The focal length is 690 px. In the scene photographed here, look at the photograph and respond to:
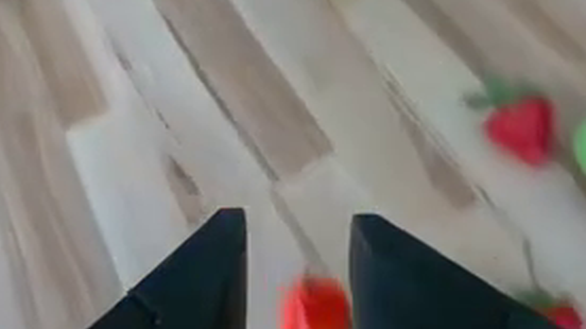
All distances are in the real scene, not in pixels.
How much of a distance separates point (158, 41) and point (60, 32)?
0.257ft

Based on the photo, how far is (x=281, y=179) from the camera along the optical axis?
38.1 centimetres

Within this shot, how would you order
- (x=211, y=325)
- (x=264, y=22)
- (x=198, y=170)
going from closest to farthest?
(x=211, y=325), (x=198, y=170), (x=264, y=22)

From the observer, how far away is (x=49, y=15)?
491 millimetres

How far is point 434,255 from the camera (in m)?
0.091

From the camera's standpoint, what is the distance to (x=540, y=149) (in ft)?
1.163

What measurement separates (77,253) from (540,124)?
251 millimetres

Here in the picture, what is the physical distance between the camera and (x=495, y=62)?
40.4 centimetres

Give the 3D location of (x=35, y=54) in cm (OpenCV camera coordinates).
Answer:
(-18.2, -7.8, 46.9)

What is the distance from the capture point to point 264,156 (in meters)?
0.391

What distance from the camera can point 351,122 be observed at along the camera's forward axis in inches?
15.58

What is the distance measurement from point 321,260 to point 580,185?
0.133m

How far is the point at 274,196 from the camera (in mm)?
375

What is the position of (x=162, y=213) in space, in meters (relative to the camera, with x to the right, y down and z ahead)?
(-0.073, 0.027, 0.379)

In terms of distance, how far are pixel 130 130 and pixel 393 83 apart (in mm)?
161

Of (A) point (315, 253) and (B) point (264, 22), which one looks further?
(B) point (264, 22)

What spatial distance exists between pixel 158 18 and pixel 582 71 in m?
0.271

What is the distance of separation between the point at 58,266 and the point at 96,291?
0.030 meters

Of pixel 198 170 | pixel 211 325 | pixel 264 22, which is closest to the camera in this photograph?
pixel 211 325

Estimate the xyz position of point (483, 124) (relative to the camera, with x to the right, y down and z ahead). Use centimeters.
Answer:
(10.2, -2.2, 38.1)

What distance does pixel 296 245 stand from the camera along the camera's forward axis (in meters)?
0.357
